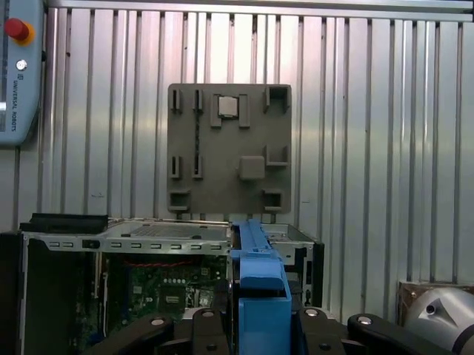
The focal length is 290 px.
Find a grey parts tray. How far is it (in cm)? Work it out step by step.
Pixel: (229, 131)
Opposite edges: (229, 84), (229, 212)
Span in the image = 212 - 84 = 128 px
Physical span ≈ 21.4 cm
Depth = focal length * physical span / span in the image = 290 * 21.4 / 128 = 48.5 cm
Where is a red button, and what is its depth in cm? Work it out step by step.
Pixel: (17, 29)
Opposite edges: (17, 18), (17, 39)
Span in the image = 39 - 18 = 21 px
Physical span ≈ 3.0 cm
Depth = focal length * physical span / span in the image = 290 * 3.0 / 21 = 41.4 cm
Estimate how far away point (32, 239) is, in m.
0.330
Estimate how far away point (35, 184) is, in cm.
49.6
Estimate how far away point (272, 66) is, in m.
0.501
